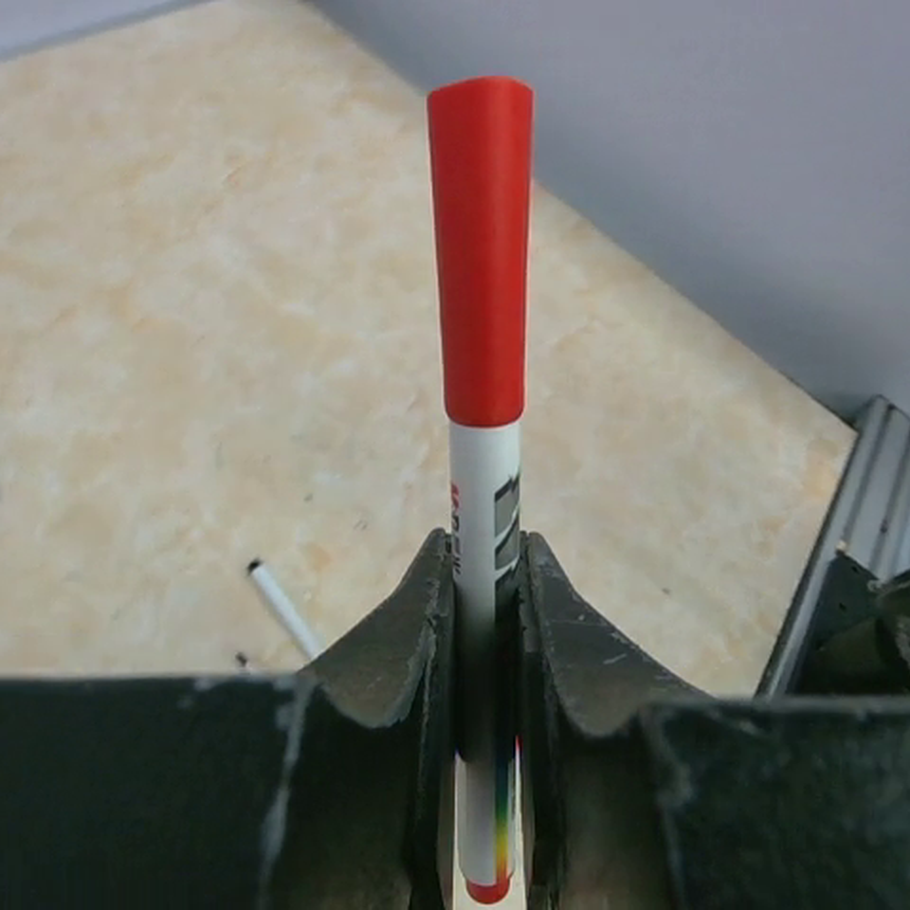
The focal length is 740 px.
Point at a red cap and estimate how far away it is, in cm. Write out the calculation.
Position in the image: (480, 118)
Endpoints: (479, 78), (479, 425)
Apparent size = 425 - 78 = 347 px
Actual size ≈ 4.1 cm
Distance = focal length * actual size / apparent size = 740 * 4.1 / 347 = 8.7 cm
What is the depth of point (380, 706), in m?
0.068
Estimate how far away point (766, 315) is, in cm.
71.8
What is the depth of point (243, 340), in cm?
49.2
